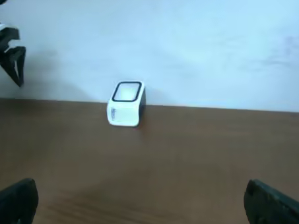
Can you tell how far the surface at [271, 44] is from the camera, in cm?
52.2 centimeters.
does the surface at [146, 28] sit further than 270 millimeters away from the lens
Yep.
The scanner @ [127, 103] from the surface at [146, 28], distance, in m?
It comes to 0.213 meters.
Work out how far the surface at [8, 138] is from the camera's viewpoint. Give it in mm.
About 574 millimeters.
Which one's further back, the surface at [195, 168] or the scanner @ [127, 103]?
Probably the scanner @ [127, 103].
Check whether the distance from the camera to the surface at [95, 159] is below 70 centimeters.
Yep.
